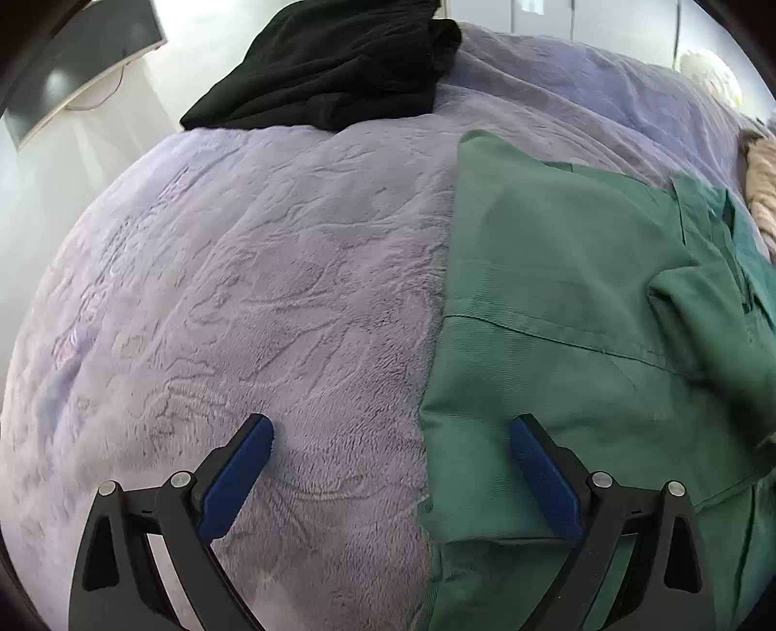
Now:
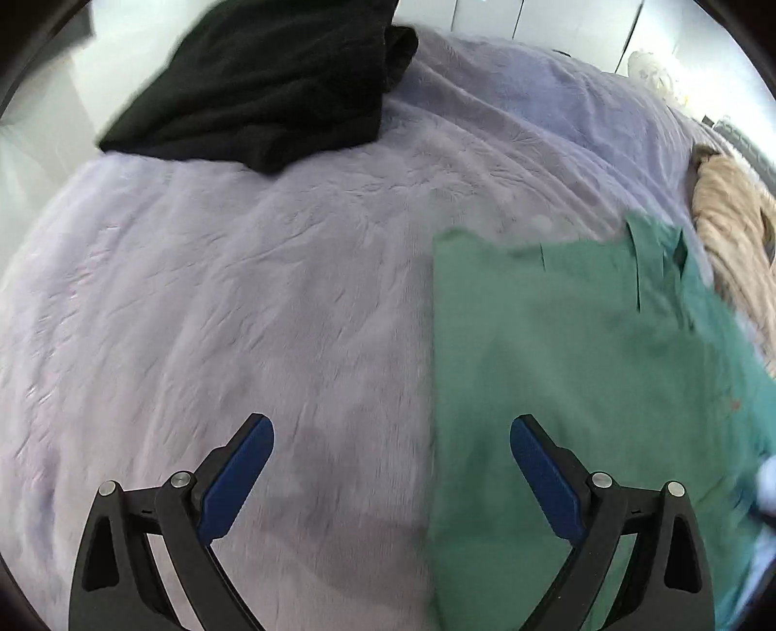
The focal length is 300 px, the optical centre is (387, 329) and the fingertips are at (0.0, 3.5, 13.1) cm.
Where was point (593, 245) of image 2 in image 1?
[630, 180]
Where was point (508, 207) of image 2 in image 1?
[542, 146]
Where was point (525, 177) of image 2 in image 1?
[564, 133]
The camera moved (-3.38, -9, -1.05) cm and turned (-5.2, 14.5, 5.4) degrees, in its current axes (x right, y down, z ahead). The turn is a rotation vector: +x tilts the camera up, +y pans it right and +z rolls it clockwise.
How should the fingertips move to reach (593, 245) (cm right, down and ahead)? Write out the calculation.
Same point in image 1: (630, 180)
Lens distortion: too large to triangulate
Estimated depth ≈ 21.1 cm
Right of the camera ≈ 18.1 cm
Down from the camera ≈ -7.4 cm
From the fingertips = (right, down, depth) − fingertips = (18.1, -7.4, 21.1) − (0.0, 3.5, 13.1) = (18.1, -10.9, 8.0) cm
Between the fingers? no
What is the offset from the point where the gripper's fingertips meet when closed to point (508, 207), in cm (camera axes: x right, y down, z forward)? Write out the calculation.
Same point in image 1: (542, 146)
Lens distortion: too large to triangulate
Estimated depth ≈ 23.1 cm
Right of the camera ≈ 10.5 cm
Down from the camera ≈ -10.7 cm
From the fingertips = (right, down, depth) − fingertips = (10.5, -10.7, 23.1) − (0.0, 3.5, 13.1) = (10.5, -14.2, 10.0) cm
Between the fingers? no
